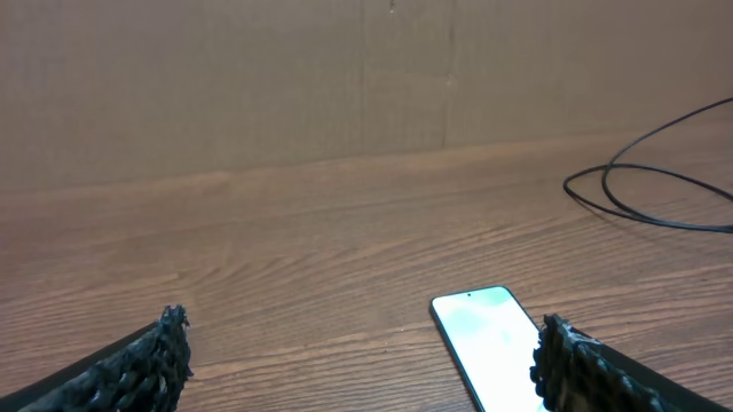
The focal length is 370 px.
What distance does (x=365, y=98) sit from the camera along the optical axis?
1.951ft

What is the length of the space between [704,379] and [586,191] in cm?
29.3

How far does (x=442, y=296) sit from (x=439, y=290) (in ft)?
0.06

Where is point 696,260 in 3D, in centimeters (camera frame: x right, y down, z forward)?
(34.1, 5.6, 38.1)

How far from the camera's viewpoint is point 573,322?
314 millimetres

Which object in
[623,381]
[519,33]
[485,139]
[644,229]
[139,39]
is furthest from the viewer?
[485,139]

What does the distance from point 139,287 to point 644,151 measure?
2.511 feet

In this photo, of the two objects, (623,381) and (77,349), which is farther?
(77,349)

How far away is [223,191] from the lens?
53.5 cm

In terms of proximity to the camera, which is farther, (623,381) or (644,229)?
(644,229)

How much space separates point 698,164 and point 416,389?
61.7 cm

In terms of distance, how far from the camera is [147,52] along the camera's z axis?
0.50 meters

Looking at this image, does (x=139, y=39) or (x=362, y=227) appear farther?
(x=139, y=39)

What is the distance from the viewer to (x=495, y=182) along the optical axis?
0.54 meters

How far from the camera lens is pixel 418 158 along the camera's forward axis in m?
0.62

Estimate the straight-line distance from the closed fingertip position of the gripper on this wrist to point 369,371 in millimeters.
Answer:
202

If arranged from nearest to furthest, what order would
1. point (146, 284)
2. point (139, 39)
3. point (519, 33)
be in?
point (146, 284), point (139, 39), point (519, 33)

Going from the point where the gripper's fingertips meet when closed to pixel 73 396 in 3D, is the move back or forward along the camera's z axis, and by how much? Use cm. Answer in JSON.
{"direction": "back", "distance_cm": 3.5}

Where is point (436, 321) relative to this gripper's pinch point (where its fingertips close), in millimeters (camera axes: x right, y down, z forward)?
(59, 63, 218)

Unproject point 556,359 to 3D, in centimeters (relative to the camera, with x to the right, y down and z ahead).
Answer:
(4.5, 3.7, 8.8)

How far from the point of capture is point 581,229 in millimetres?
433

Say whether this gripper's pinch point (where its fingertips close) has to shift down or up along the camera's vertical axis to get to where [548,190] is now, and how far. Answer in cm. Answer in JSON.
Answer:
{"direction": "up", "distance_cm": 5.6}

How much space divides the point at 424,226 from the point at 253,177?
28.1 centimetres

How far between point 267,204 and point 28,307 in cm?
25.8

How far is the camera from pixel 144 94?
0.53m

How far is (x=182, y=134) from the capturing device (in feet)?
1.84

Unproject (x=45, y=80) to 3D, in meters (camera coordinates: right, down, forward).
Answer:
(-0.430, -0.168, 0.492)
